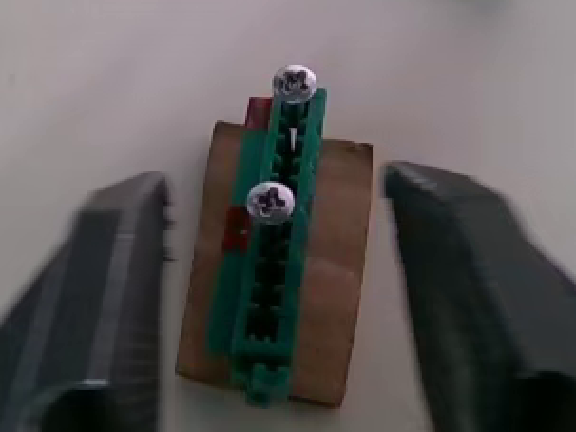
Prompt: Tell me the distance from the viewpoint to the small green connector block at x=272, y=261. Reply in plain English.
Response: 10.4 cm from the camera.

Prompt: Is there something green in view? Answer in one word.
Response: Yes

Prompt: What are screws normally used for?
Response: Fastening things together

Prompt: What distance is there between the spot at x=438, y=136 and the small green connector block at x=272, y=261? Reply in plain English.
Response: That's roughly 4.1 cm.

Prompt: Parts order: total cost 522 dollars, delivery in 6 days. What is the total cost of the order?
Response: The total cost is 522 dollars.

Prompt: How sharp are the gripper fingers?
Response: Blurry and out of focus

